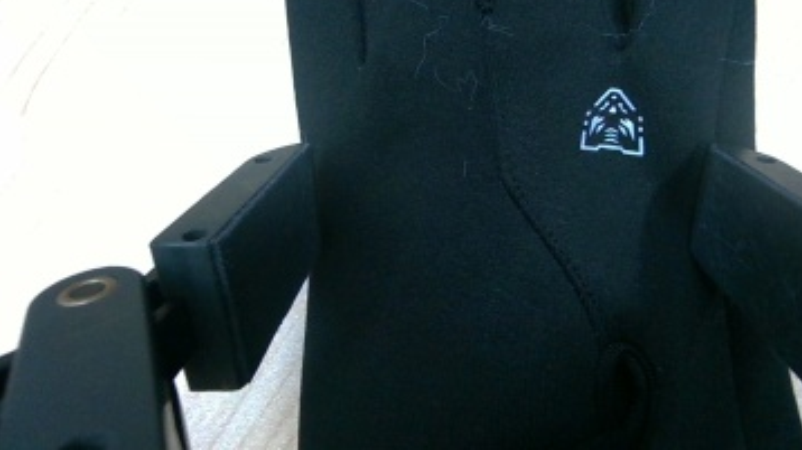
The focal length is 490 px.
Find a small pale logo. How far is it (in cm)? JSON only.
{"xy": [612, 128], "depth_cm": 10.3}
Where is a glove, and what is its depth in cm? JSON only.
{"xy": [523, 43], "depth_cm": 10.6}
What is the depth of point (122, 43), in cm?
12.1
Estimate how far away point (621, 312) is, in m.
0.097
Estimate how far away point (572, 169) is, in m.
0.102
